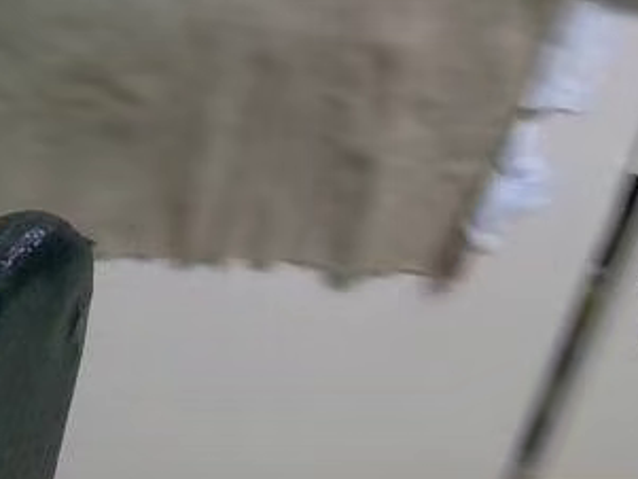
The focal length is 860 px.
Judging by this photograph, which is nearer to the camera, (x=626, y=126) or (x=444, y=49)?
(x=444, y=49)

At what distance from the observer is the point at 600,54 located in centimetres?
50.9

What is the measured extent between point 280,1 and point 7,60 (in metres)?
0.144

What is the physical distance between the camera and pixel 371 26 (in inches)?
17.44

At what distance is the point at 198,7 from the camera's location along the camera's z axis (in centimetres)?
42.5

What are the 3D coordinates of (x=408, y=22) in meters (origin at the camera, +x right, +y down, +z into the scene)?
(0.048, -0.116, 0.448)

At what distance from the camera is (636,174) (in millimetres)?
568

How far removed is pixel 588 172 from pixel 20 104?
13.98 inches

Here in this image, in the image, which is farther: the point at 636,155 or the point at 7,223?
the point at 636,155

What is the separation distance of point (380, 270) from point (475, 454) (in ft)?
0.716

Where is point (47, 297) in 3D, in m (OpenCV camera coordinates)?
(-0.027, 0.006, 0.085)

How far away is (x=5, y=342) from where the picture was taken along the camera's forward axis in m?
0.075

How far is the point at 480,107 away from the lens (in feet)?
1.643

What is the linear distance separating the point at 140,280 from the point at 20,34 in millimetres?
182

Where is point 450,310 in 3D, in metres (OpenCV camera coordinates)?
(0.093, 0.049, 0.605)

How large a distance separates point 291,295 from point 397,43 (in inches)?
7.72

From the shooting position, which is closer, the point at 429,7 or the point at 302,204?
the point at 429,7

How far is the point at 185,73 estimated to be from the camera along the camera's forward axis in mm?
447

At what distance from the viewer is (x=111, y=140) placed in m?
0.471

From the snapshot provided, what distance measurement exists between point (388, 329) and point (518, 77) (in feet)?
0.670

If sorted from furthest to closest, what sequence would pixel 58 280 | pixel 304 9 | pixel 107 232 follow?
pixel 107 232
pixel 304 9
pixel 58 280

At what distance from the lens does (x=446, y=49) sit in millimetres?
468

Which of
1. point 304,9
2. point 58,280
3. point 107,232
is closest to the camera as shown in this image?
point 58,280
